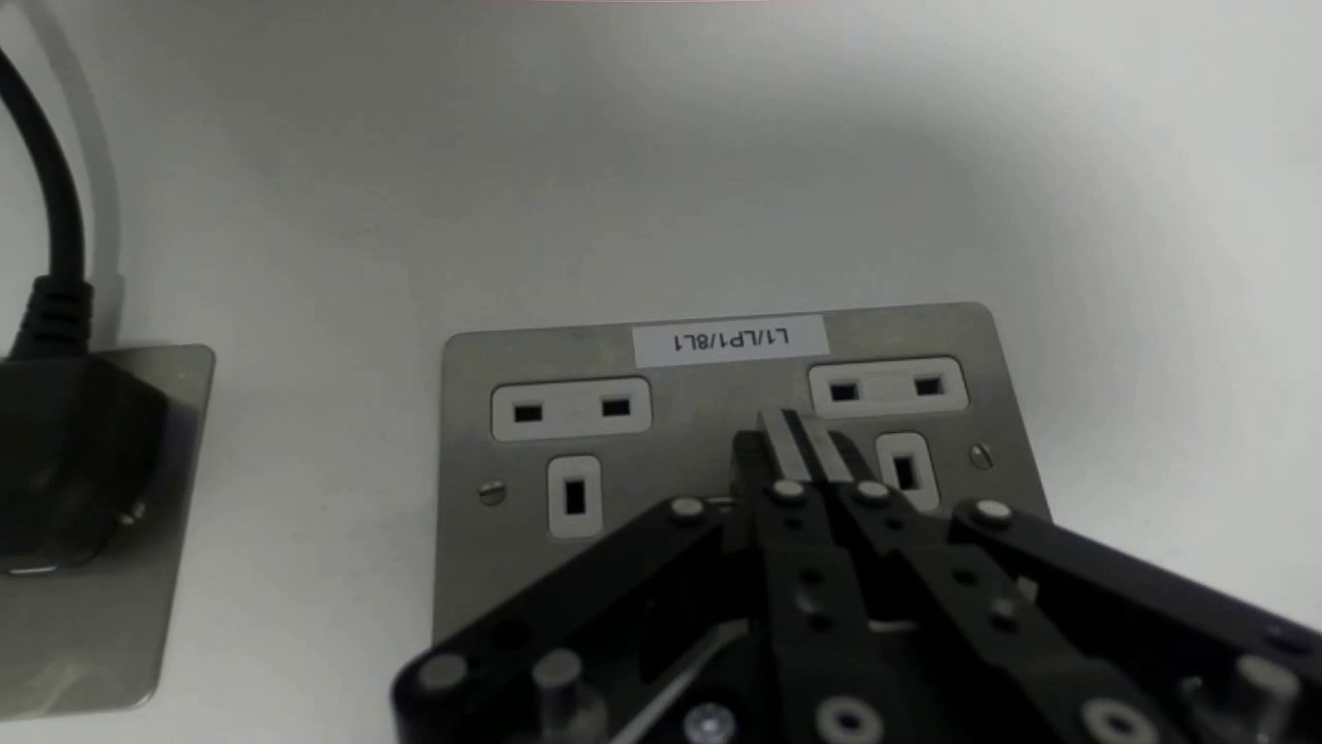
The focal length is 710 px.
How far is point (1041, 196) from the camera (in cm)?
20.6
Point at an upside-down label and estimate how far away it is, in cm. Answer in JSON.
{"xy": [731, 341], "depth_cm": 18.7}
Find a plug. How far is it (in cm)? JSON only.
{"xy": [72, 456], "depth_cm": 15.2}
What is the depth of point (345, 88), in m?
0.219
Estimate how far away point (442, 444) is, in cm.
17.6
